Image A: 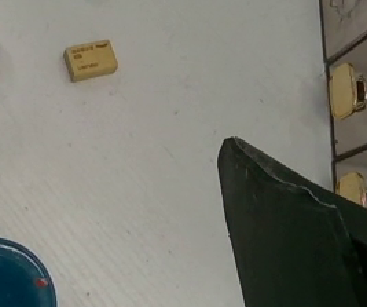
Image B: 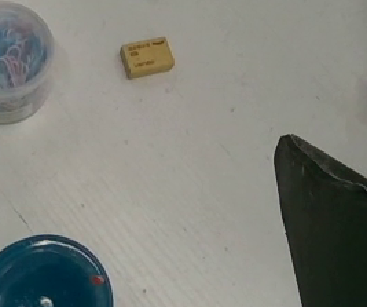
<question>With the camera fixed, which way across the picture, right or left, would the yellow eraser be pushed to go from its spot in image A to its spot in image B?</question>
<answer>Right</answer>
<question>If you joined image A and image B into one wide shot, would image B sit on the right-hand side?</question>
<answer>No</answer>
